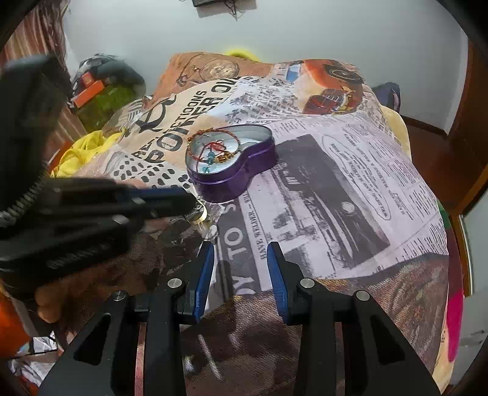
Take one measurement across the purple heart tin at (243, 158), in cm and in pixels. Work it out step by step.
True span ≈ 9.2 cm
Endpoints: (188, 174), (275, 150)
Span in the image = √((275 - 188)² + (174 - 150)²) = 90 px
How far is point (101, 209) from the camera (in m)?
0.082
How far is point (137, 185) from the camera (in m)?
0.199
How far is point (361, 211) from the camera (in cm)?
14.1
